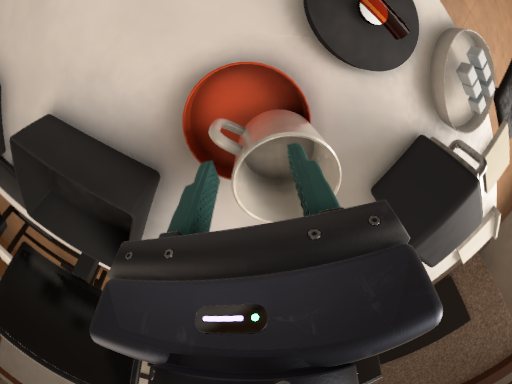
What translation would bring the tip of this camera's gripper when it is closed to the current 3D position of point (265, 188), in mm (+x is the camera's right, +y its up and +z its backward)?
(16, -17, -117)

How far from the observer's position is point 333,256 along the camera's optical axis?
0.05 m

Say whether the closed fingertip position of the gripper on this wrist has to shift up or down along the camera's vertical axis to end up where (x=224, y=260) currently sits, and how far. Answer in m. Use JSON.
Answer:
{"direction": "down", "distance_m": 0.043}

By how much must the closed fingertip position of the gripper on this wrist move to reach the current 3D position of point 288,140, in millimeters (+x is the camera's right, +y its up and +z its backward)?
(46, 45, -102)

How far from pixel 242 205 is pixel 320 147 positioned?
0.12m

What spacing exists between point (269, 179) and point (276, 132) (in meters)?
0.13

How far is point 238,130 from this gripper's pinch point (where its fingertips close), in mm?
89

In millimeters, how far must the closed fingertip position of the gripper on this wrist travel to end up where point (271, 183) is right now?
133

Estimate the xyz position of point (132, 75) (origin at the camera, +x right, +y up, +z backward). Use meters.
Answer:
(-0.180, 0.170, -0.220)

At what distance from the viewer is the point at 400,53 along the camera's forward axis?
185 mm

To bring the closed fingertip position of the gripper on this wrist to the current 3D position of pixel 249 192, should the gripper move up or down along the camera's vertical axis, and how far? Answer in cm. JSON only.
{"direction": "down", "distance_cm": 2.2}

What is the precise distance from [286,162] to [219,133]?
0.402 feet

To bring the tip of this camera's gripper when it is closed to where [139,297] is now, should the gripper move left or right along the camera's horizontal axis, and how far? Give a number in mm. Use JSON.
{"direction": "left", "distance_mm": 34}

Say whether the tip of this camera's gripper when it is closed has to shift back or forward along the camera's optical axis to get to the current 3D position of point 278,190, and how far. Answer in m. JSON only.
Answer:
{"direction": "forward", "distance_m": 0.119}

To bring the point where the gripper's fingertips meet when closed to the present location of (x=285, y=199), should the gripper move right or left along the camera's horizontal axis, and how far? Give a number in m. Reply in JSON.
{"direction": "right", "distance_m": 0.041}

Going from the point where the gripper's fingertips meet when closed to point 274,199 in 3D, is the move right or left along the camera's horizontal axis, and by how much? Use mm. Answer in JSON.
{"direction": "right", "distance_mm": 27}

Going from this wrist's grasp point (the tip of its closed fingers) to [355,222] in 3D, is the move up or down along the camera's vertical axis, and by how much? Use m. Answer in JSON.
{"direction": "down", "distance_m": 0.032}

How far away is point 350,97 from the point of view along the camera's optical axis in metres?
0.25

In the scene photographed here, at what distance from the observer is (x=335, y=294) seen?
0.04 metres

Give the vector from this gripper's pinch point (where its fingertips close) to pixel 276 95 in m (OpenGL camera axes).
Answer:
(0.031, 0.109, -0.099)
